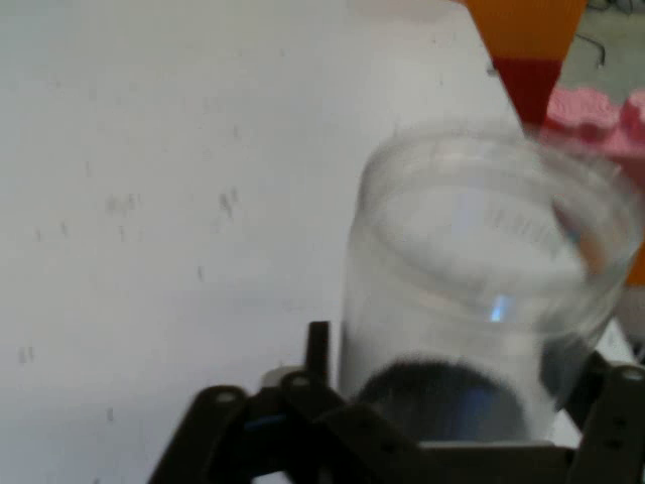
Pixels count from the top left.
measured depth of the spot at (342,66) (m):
0.594
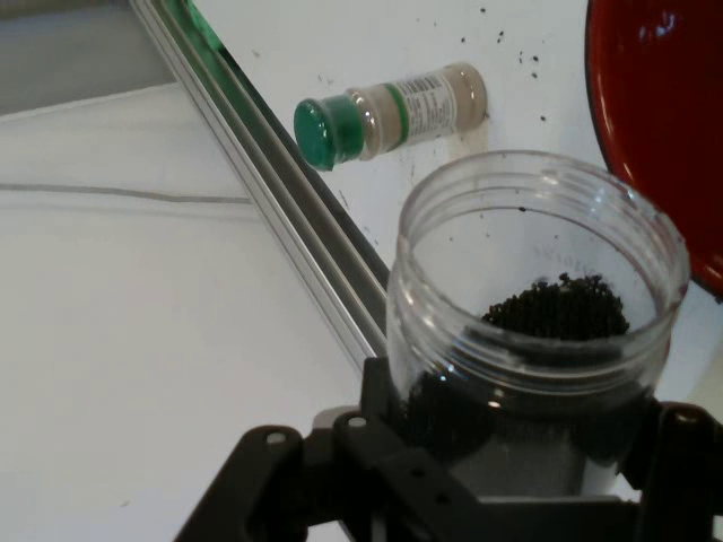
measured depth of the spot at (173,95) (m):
1.001
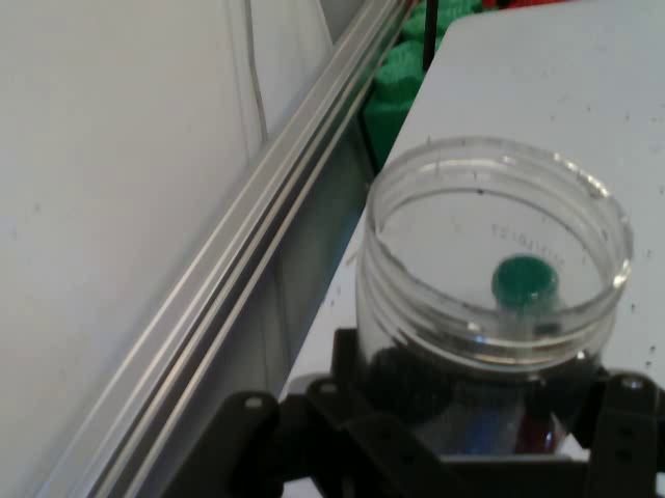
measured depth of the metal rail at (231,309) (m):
0.639
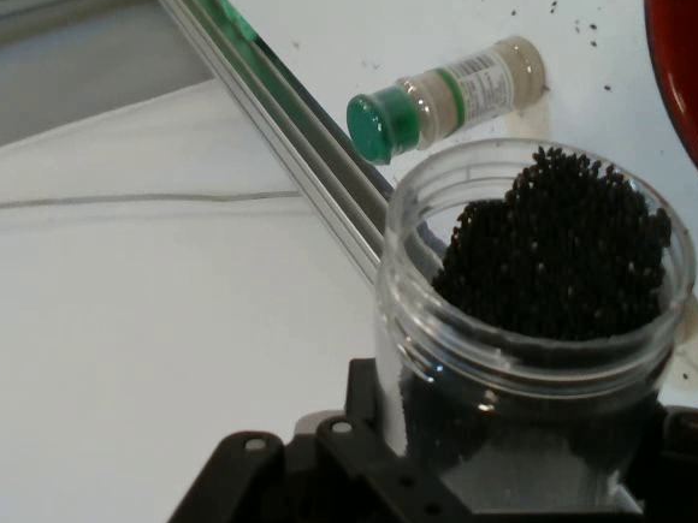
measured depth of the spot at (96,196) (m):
0.897
